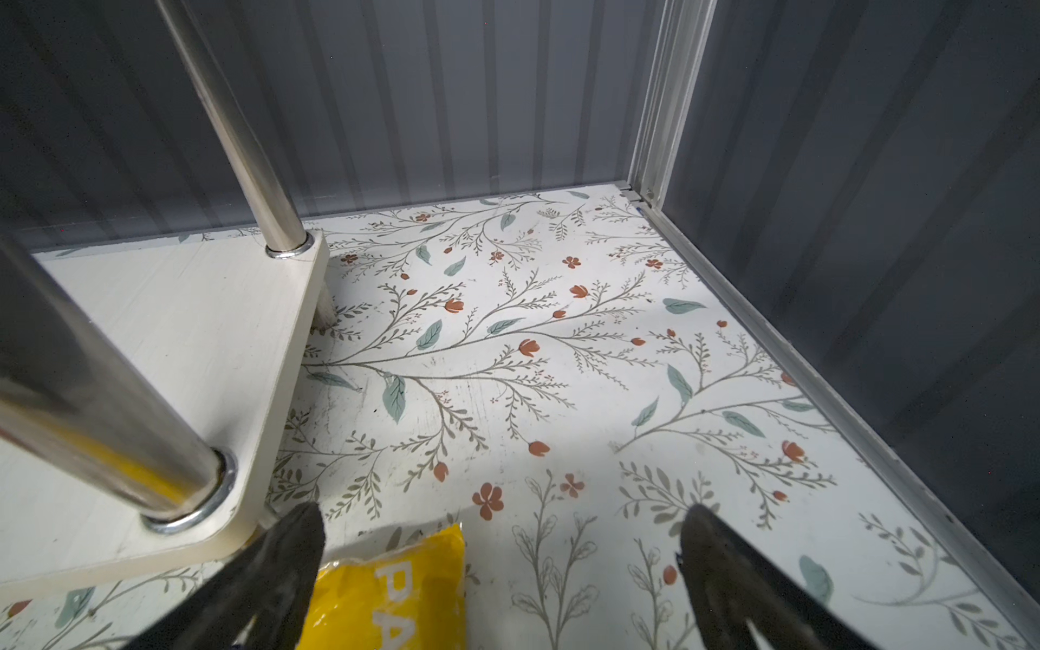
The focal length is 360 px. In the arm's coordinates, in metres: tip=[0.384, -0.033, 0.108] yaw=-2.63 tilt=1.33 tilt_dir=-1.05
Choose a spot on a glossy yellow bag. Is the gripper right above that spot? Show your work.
Glossy yellow bag: pixel (391, 601)
Where the gripper would land: (508, 627)
Error right in the image ≈ -0.044 m
Error up in the image ≈ 0.001 m
Image right, in the arm's axes = (cos(yaw), sin(yaw)) = (cos(-2.63), sin(-2.63)) = (-0.872, -0.490)
Image up, in the arm's axes = (-sin(yaw), cos(yaw)) = (0.490, -0.872)
Move = error right · image right + error up · image up = -0.044 · (-0.872, -0.490) + 0.001 · (0.490, -0.872) = (0.039, 0.021) m
Goal = tip + move = (0.384, -0.033) + (0.039, 0.021) = (0.423, -0.012) m
Distance to move = √(0.039² + 0.021²) = 0.044 m
Lined up (within 0.02 m)? 0.044 ≥ 0.02, so no
